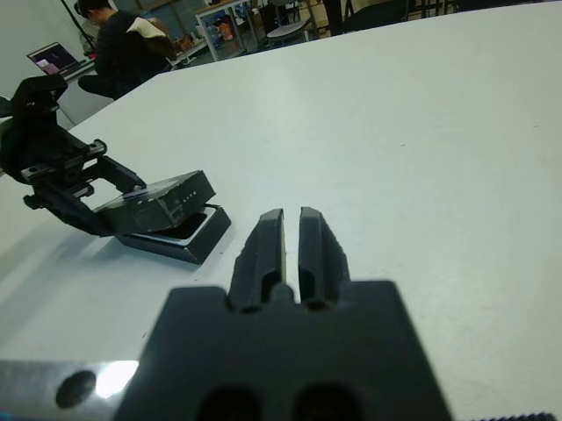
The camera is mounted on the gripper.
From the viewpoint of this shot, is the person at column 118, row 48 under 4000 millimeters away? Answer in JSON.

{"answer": true}

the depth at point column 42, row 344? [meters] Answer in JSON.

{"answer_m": 0.204}

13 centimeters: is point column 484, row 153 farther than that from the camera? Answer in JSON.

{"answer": true}

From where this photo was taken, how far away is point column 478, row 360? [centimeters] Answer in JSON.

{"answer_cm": 12.2}

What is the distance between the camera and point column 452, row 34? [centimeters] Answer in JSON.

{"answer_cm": 38.5}

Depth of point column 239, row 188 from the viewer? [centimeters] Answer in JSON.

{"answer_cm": 27.5}

